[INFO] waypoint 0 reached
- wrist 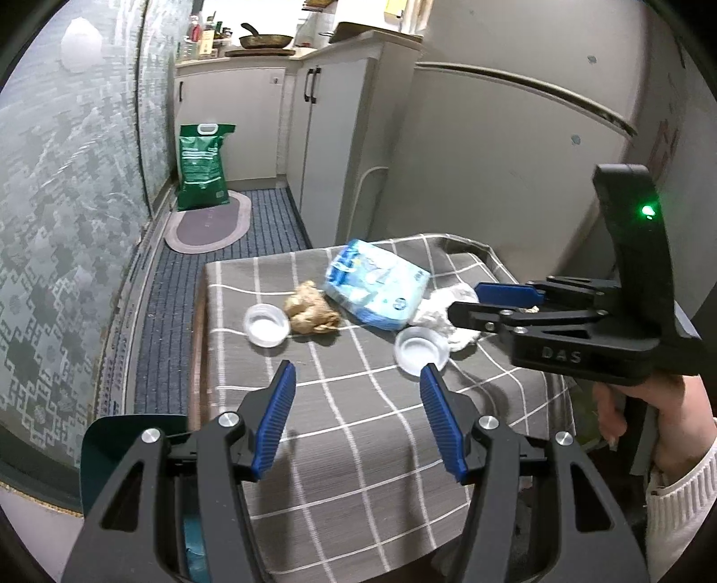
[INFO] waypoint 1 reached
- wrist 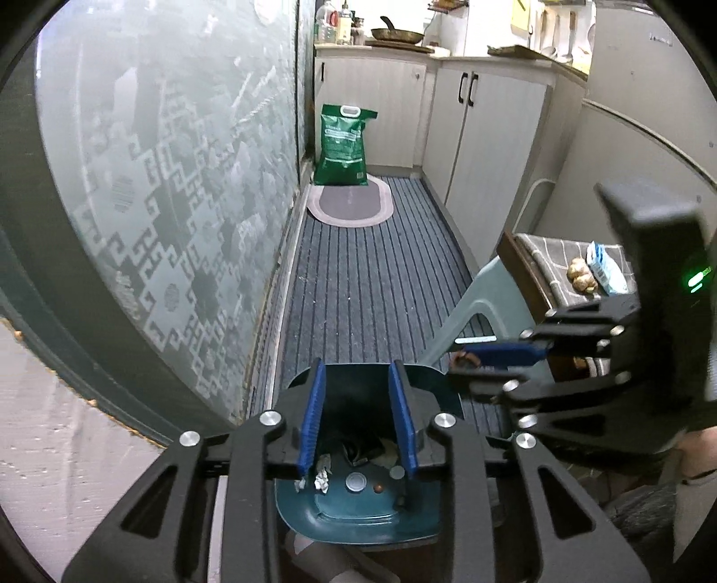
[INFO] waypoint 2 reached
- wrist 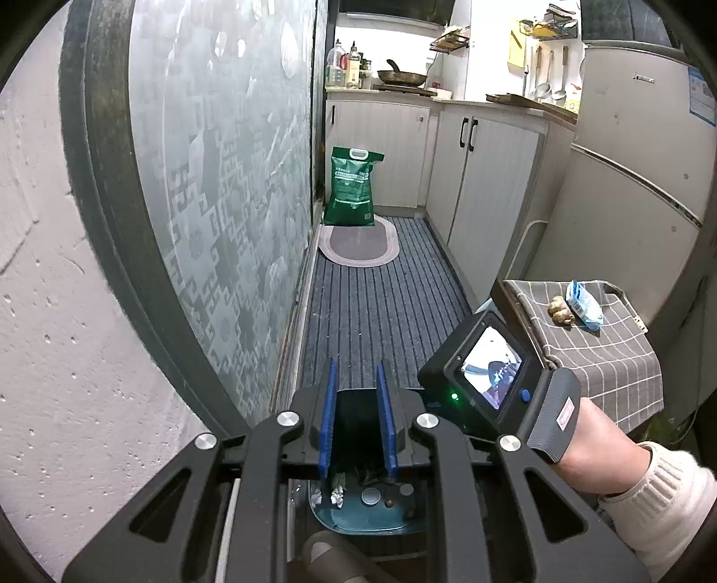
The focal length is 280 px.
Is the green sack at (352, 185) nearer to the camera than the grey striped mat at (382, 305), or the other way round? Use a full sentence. Measured from the camera, the closer of the grey striped mat at (382, 305) and the green sack at (352, 185) is the grey striped mat.
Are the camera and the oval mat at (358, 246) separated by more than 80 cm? Yes
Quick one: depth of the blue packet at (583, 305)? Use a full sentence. The camera sees the blue packet at (583, 305) at a depth of 29.5 cm.
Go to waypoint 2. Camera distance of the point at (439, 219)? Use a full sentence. The camera sees the point at (439, 219) at a depth of 130.7 cm.
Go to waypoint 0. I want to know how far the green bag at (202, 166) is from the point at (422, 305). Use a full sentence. The segment joining the green bag at (202, 166) and the point at (422, 305) has a length of 127.7 cm.
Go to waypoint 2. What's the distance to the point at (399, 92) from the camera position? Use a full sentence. The depth of the point at (399, 92) is 111.5 cm.
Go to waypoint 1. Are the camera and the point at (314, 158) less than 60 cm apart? No
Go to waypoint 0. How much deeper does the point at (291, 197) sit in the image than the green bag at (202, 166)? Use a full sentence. Measured from the camera, the point at (291, 197) sits behind the green bag at (202, 166) by 29.7 cm.
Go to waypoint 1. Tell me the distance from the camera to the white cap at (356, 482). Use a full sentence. The white cap at (356, 482) appears at a camera distance of 45.4 cm.
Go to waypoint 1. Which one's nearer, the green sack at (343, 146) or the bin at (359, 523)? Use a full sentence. Measured from the camera, the closer of the green sack at (343, 146) and the bin at (359, 523) is the bin.
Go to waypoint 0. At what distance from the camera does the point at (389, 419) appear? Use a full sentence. Along the camera's viewing axis, the point at (389, 419) is 14.3 cm out.
